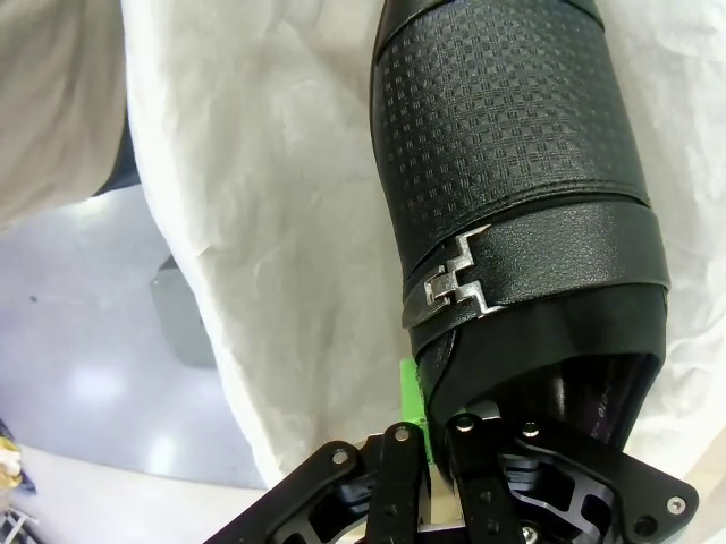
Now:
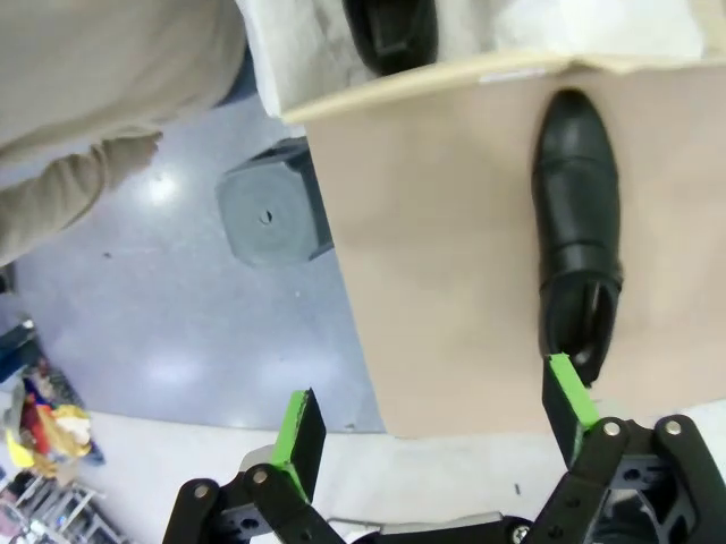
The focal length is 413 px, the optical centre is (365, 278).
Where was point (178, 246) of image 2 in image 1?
[107, 301]
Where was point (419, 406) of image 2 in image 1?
out of view
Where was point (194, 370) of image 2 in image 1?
[125, 421]
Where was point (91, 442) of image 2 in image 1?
[22, 473]
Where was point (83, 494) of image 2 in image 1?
[16, 518]
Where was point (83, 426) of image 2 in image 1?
[13, 458]
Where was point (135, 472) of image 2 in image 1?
[68, 504]
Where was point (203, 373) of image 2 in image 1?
[135, 425]
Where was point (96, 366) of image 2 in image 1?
[25, 404]
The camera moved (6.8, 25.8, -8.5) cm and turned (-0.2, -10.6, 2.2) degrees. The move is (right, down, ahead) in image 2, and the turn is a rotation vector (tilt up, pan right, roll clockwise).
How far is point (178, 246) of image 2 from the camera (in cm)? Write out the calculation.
In image 1: (107, 301)
Lens distortion: too large to triangulate
Estimated depth ≈ 164.2 cm
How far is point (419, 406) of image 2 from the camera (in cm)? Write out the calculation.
In image 1: out of view, so can't triangulate
Estimated depth ≈ 50.8 cm
